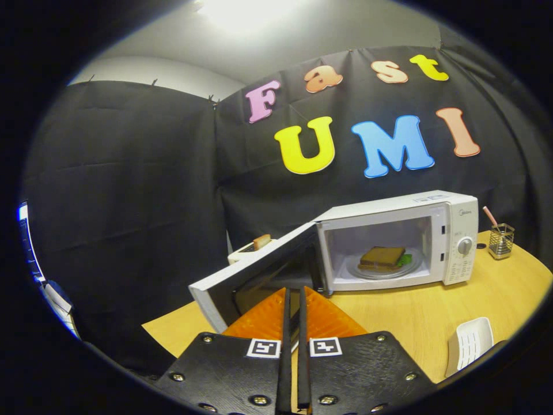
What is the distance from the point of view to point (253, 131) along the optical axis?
1.044 meters

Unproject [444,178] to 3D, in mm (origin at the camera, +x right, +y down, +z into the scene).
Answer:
(713, -158, 563)

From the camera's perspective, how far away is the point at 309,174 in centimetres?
90.5

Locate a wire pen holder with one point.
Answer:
(500,240)

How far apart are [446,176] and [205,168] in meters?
1.284

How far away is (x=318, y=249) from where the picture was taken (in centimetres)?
44.7

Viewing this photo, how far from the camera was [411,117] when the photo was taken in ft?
1.968

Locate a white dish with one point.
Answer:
(470, 343)

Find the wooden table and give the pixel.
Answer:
(440,314)

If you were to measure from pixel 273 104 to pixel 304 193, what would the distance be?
2.107 feet

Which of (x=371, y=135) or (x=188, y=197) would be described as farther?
(x=188, y=197)

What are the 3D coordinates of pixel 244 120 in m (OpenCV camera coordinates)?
(-0.216, -0.634, 1.070)

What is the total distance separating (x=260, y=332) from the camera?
0.262 ft

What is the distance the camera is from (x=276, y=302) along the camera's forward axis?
0.383ft

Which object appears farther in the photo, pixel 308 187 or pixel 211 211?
pixel 211 211

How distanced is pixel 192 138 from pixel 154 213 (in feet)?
1.852

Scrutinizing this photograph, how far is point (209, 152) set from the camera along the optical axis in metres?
1.120

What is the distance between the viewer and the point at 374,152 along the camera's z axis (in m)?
0.727

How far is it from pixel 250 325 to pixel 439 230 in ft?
1.448

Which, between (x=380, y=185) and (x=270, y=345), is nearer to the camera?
(x=270, y=345)
